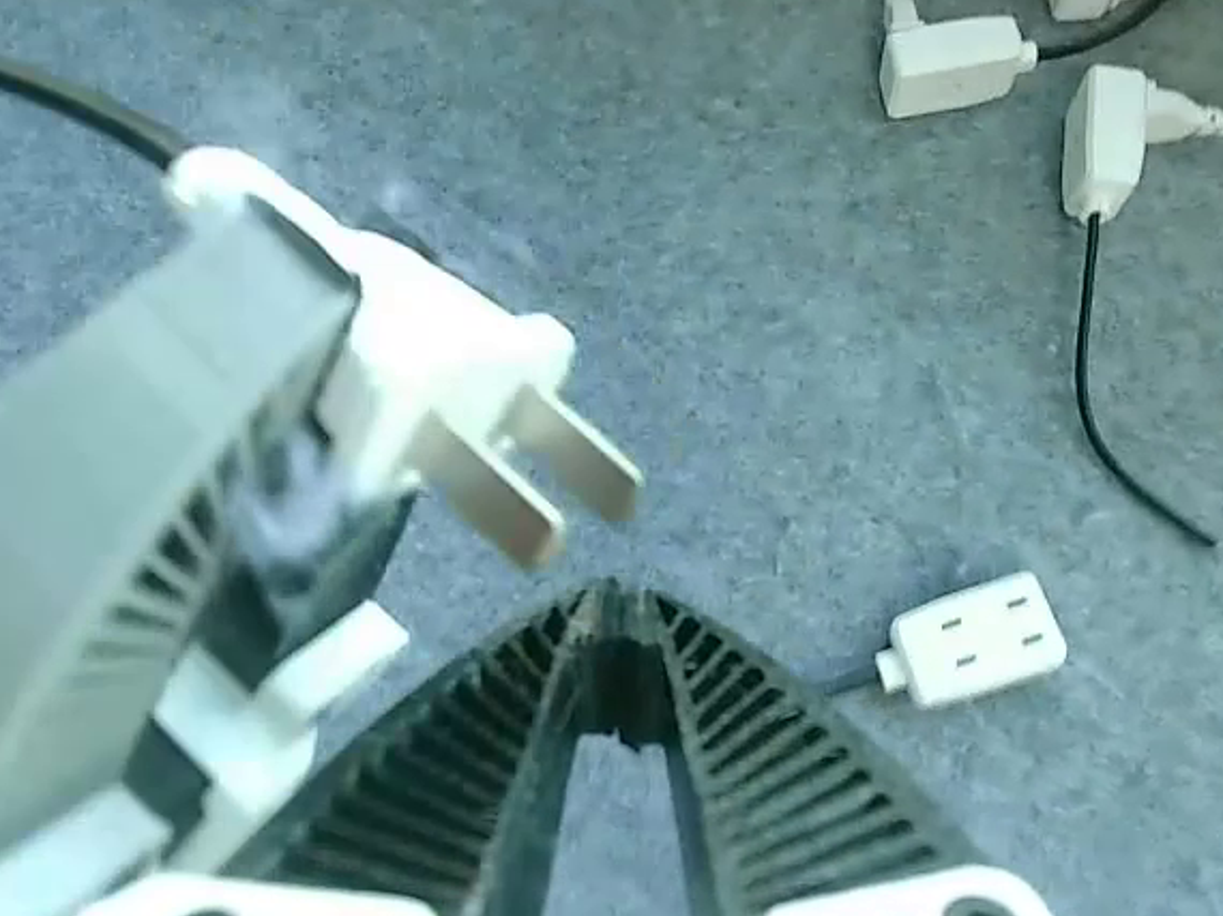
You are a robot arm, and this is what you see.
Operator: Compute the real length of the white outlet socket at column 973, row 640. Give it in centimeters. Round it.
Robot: Approximately 6 centimetres.
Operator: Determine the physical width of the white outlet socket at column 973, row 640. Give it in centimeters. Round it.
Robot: Just about 3 centimetres.
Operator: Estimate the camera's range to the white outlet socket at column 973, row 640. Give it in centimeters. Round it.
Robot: It's 31 centimetres away.
